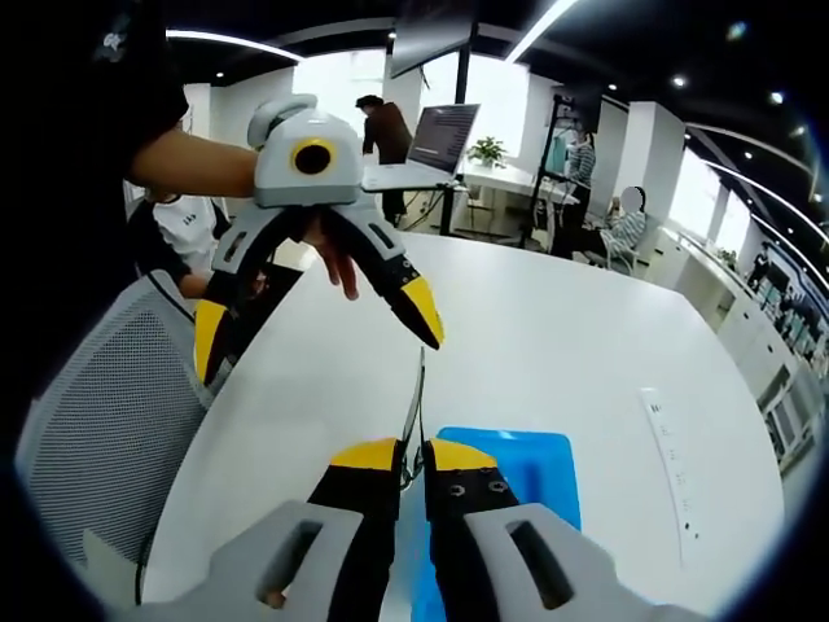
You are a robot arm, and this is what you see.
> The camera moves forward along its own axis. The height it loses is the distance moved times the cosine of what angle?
53 degrees
